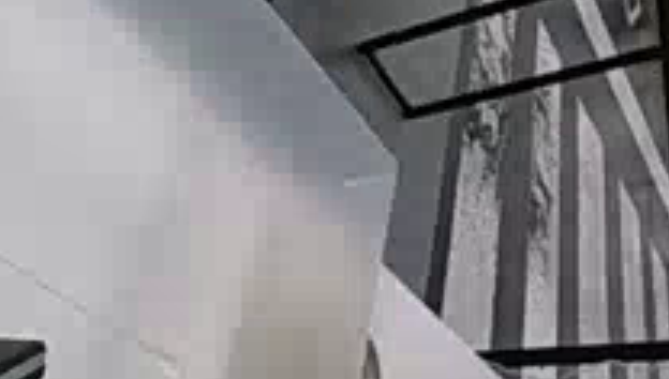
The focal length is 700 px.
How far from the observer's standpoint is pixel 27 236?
29.6 centimetres

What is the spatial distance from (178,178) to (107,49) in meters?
0.075

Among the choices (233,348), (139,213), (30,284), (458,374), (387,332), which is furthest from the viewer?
(458,374)

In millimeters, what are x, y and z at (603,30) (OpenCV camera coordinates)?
(2227, -1321, 5614)

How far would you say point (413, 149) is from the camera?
2.413 meters

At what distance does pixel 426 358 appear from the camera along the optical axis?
57.5 cm

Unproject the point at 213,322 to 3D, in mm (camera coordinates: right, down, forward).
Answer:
(-64, 71, 379)

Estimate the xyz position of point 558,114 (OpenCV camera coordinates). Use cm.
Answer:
(128.8, -43.7, 394.6)

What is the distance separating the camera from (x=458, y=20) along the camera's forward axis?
79.04 inches

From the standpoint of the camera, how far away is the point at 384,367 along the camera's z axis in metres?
0.520

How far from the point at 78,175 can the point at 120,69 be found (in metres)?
0.061

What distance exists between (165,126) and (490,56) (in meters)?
3.027

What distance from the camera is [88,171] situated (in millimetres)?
326

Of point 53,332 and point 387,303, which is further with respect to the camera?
point 387,303

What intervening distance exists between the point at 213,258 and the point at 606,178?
459.7cm

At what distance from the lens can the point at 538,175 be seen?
345.4cm

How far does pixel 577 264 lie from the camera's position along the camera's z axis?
3676mm

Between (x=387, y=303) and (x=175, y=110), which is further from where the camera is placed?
(x=387, y=303)

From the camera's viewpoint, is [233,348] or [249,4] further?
[233,348]

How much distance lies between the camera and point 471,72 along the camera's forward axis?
118.08 inches

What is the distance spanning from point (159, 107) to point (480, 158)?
263.9cm

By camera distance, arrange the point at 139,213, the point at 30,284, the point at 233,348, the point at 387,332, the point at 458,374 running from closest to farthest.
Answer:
the point at 30,284, the point at 139,213, the point at 233,348, the point at 387,332, the point at 458,374

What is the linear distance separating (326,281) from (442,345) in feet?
0.882
